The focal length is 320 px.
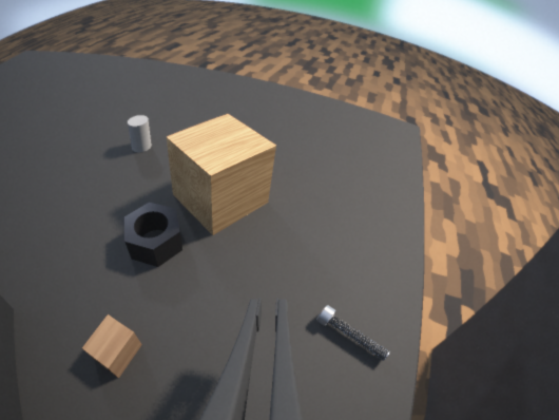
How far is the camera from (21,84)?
40.4 cm

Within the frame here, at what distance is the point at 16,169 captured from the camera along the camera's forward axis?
0.858ft

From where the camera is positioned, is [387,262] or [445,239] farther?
[445,239]

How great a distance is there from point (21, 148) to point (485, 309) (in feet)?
2.879

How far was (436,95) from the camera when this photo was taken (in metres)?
2.274

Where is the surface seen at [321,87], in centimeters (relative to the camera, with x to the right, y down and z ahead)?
(26.1, -78.6, 196.3)

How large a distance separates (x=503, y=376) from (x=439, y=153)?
1378 mm

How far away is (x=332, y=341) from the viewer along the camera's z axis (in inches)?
7.44

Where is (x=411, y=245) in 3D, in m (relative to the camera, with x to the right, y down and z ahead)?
(0.111, 0.029, 0.255)

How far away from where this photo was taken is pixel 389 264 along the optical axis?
0.782 ft

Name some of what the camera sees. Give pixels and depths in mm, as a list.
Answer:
- block (113,345): 150 mm
- cube (220,171): 203 mm
- bolt (350,332): 185 mm
- nut (150,223): 227 mm
- cap (139,133): 284 mm

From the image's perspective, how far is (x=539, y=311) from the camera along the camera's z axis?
1.373 ft

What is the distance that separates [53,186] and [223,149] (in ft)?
0.578

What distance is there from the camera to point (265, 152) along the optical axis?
0.739ft

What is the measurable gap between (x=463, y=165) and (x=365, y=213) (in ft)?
5.239

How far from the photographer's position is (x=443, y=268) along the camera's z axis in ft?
3.368

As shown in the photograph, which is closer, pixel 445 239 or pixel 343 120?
pixel 343 120

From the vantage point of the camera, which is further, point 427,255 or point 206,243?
point 427,255
